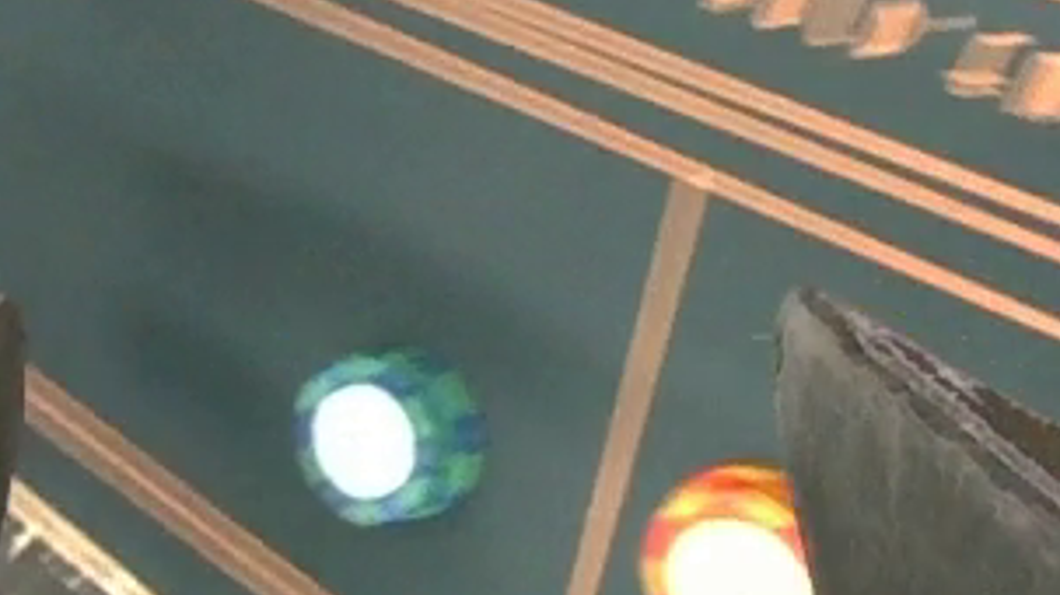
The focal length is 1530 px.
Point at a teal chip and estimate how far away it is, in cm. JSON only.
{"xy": [390, 428], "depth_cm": 35.6}
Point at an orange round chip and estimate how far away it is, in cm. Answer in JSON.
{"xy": [729, 589], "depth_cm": 30.1}
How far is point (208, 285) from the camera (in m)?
0.41
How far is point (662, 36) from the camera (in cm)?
31.0
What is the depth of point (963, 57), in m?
0.27
